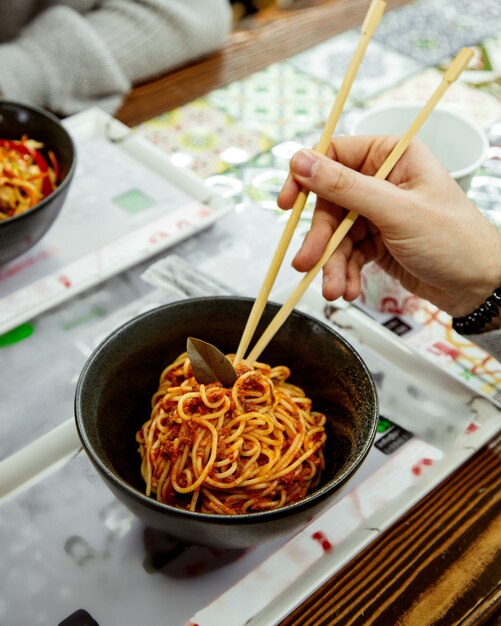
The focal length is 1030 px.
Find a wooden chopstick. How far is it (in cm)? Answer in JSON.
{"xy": [353, 216], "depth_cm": 57.6}
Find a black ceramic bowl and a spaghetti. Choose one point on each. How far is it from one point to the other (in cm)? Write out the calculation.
Black ceramic bowl: pixel (222, 327), depth ~ 58.1 cm
Spaghetti: pixel (230, 441), depth ~ 53.4 cm
Difference in the image plane ~ 5.9 cm
Depth difference = 58.1 - 53.4 = 4.7 cm
Straight-line distance = sqrt(difference in the image plane**2 + depth difference**2) = sqrt(5.9**2 + 4.7**2) = 7.5 cm
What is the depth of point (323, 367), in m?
0.565
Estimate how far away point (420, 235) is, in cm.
57.2
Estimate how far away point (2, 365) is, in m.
0.629
